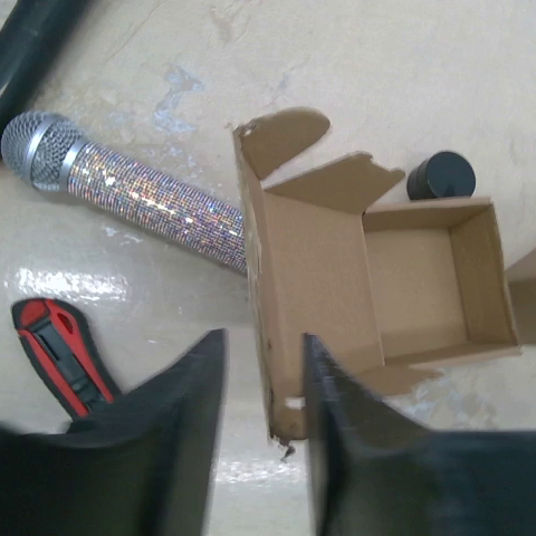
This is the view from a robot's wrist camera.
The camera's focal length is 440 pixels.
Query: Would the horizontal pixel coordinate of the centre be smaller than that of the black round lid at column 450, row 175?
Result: yes
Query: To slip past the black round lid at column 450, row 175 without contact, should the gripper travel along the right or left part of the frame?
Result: left
